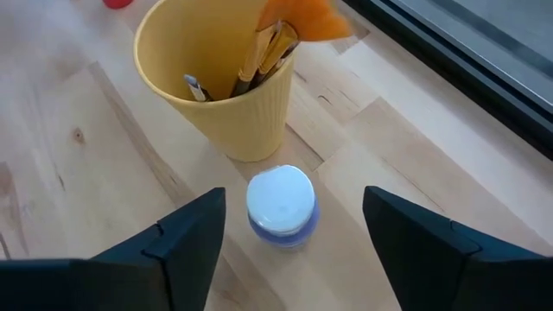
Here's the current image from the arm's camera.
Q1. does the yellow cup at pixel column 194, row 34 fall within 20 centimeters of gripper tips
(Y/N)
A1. Y

